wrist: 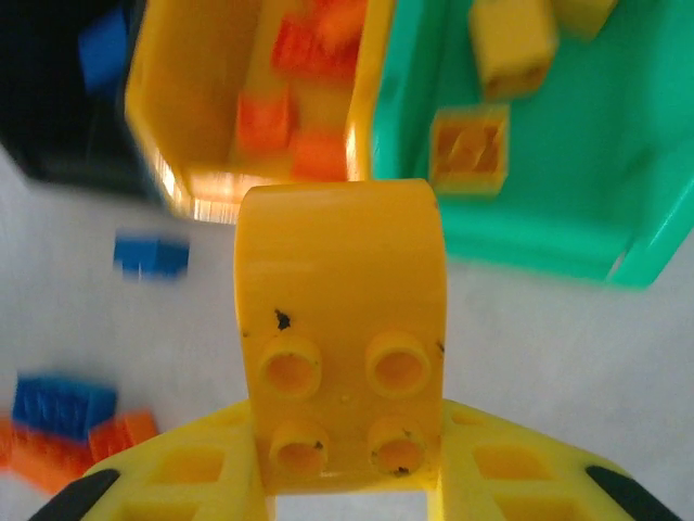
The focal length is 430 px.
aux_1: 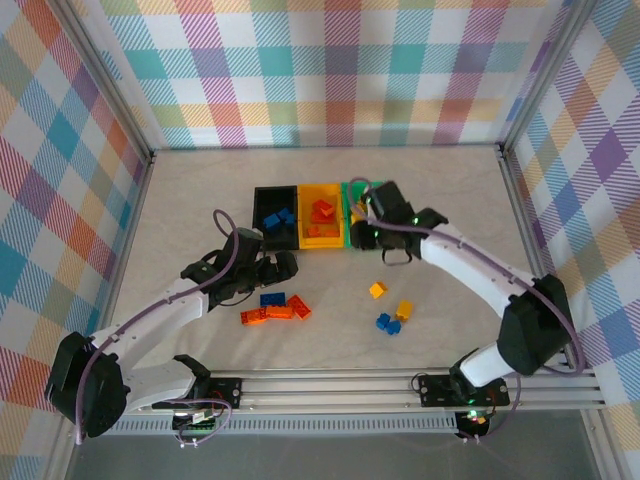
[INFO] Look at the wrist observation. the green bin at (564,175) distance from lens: 21.6 centimeters
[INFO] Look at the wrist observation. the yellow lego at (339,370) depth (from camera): 6.8 centimeters
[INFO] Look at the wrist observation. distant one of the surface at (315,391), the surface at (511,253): the surface at (511,253)
